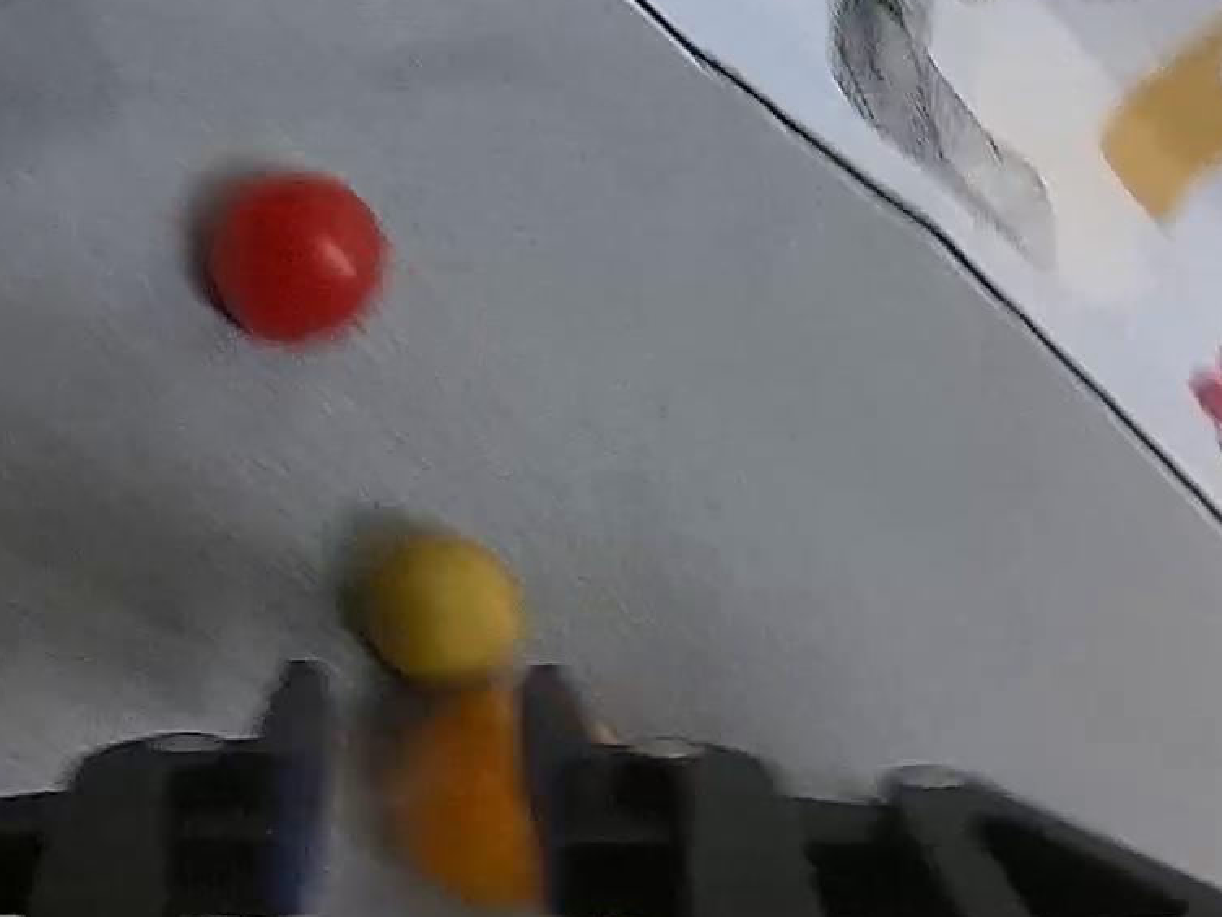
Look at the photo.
Side to side, the width of the red fruit at pixel (294,256) is about 0.03 metres.
Seen from the camera, the red fruit at pixel (294,256) lies at a depth of 0.21 metres.
distance from the orange fruit at pixel (462,815) to the yellow fruit at pixel (439,604) is roughly 0.04 metres
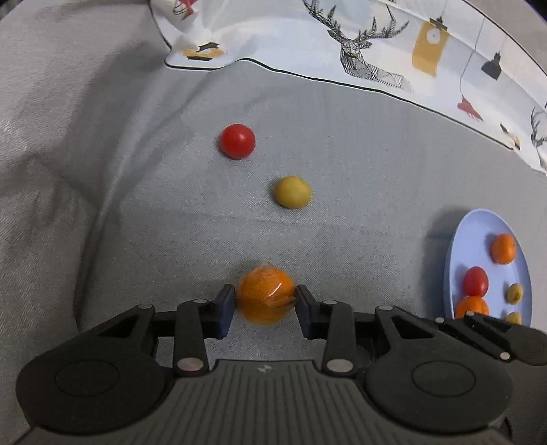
Side to side, the width of the yellow fruit is about 0.03 metres.
Seen from the camera, the grey cloth lies at a depth of 0.24 metres.
distance from the yellow fruit at pixel (292,195) to the orange mandarin at pixel (266,295) is roughly 0.09 metres
